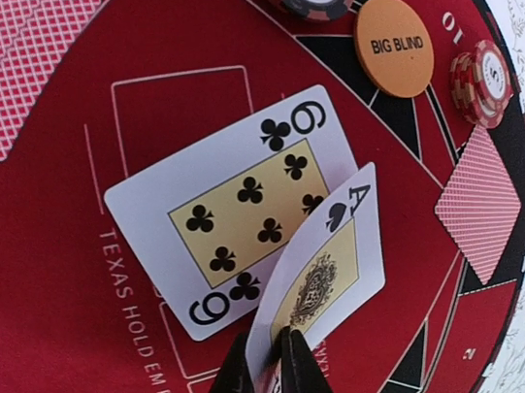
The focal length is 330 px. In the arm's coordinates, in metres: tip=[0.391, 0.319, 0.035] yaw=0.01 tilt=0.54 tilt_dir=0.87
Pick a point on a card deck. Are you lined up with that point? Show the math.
Card deck: at (209, 216)
Going straight down, the gripper lands at: (245, 314)
Offset right in the image ≈ -0.012 m
Offset up in the image ≈ 0.038 m
Image right, in the arm's axes = (cos(yaw), sin(yaw)) = (cos(0.01), sin(0.01)) = (1.000, 0.010)
Image up, in the arm's axes = (-sin(yaw), cos(yaw)) = (-0.010, 1.000)
Move = offset right × image right + offset up × image up = -0.012 × (1.000, 0.010) + 0.038 × (-0.010, 1.000) = (-0.012, 0.038) m
New position = tip + move = (0.391, 0.319) + (-0.012, 0.038) = (0.379, 0.357) m
Length of the move = √((-0.012)² + 0.038²) = 0.040 m
Lined up (within 0.02 m)? 0.040 ≥ 0.02, so no
